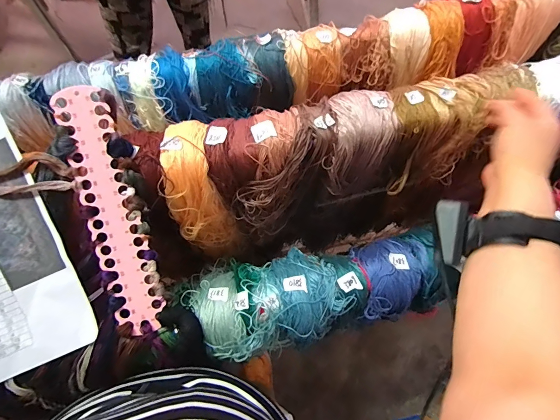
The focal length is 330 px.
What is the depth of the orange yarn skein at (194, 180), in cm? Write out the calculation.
Endpoints: (175, 124), (215, 256)
Real size ≈ 21.4 cm
Size in pixels = √((215 − 175)² + (256 − 124)²) = 138 px
Distance = focal length × real size ÷ size in pixels = 330 × 21.4 ÷ 138 = 51.2 cm
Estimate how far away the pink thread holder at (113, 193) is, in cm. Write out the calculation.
Endpoints: (69, 87), (140, 335)
Real size ≈ 30.2 cm
Size in pixels = √((140 − 69)² + (335 − 87)²) = 258 px
Distance = focal length × real size ÷ size in pixels = 330 × 30.2 ÷ 258 = 38.6 cm
